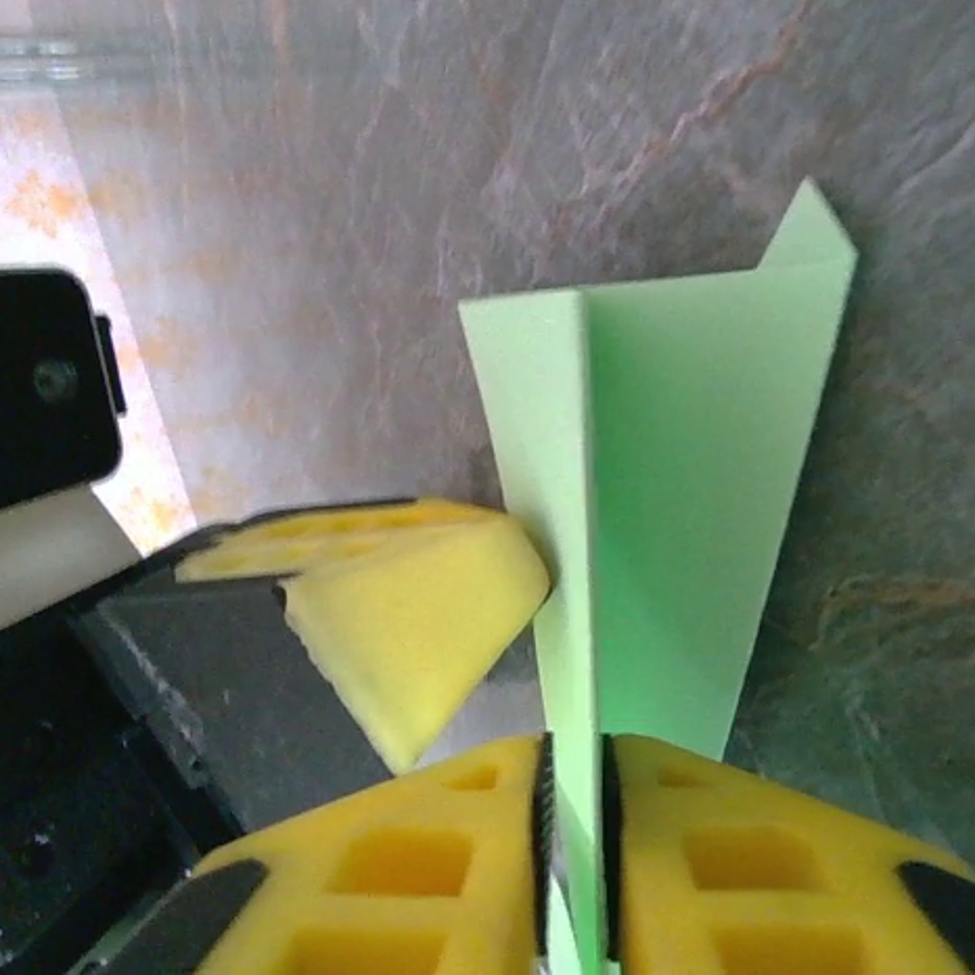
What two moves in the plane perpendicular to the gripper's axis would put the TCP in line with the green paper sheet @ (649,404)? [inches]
0.3 in right and 1.4 in up
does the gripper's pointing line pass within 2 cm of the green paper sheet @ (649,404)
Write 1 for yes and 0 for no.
0
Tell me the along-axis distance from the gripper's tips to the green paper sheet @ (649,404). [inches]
0.9 in
